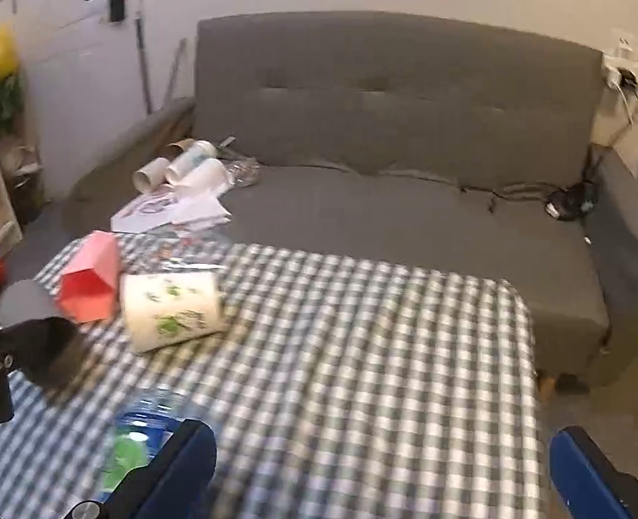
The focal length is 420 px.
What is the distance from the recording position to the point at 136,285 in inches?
12.99

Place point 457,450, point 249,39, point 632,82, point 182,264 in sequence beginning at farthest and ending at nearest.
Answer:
1. point 249,39
2. point 632,82
3. point 182,264
4. point 457,450

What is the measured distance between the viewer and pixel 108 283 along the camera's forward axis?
382mm

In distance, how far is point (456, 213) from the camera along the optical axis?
0.935 meters

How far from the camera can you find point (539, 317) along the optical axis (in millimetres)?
690

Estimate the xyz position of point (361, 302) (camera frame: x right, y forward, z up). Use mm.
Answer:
(40, 388, -40)

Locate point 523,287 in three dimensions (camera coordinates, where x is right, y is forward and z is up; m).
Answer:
(0.387, 0.724, -0.047)

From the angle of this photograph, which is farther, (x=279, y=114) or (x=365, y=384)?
(x=279, y=114)

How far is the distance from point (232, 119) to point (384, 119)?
1.502ft

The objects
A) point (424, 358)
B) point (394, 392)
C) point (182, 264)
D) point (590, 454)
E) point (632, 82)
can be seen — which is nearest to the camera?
point (590, 454)

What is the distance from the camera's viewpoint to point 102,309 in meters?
0.406

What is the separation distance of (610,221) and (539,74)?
421 millimetres

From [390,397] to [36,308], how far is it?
0.319 metres

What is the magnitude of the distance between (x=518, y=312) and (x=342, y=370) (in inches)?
7.38

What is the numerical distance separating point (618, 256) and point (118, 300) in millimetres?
863

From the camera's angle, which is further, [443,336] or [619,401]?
[619,401]

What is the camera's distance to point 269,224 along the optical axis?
92.8cm

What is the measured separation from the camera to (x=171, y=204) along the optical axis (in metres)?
1.030

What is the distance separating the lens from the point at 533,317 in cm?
69.3

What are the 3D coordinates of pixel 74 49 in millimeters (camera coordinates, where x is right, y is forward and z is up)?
(-1064, 1378, 903)

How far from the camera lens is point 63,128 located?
1.636m

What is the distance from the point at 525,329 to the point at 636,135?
1.037 m

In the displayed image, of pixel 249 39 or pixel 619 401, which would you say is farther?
pixel 249 39
